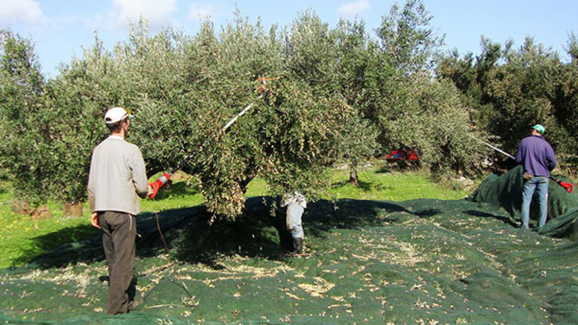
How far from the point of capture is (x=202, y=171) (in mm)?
7629

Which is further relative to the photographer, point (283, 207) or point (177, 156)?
point (283, 207)

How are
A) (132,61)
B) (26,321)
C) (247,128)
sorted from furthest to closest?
(132,61) > (247,128) > (26,321)

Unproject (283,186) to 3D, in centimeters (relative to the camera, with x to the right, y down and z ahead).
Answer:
(-9, 39, 799)

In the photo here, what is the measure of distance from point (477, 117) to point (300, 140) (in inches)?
796

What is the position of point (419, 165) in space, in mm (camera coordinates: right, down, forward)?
(7518, 157, 27969)

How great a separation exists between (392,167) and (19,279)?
24495 millimetres

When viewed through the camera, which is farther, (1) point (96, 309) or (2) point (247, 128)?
(2) point (247, 128)

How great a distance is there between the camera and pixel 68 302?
6.29 metres

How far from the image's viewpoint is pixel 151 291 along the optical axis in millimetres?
6578

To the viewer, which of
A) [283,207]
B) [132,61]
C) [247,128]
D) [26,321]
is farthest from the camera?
[283,207]

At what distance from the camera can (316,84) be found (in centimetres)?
1002

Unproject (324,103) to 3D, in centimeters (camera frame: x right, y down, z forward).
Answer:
(60, -99, 820)

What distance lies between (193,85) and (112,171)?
3253mm

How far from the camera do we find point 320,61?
1041 centimetres

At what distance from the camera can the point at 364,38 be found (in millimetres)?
10969

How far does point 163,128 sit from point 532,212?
35.9 ft

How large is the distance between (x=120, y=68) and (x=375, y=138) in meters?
5.54

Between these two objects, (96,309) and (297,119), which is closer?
(96,309)

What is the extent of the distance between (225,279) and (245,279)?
31cm

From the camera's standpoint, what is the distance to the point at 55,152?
26.1ft

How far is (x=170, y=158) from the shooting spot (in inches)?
321

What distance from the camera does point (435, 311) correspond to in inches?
254
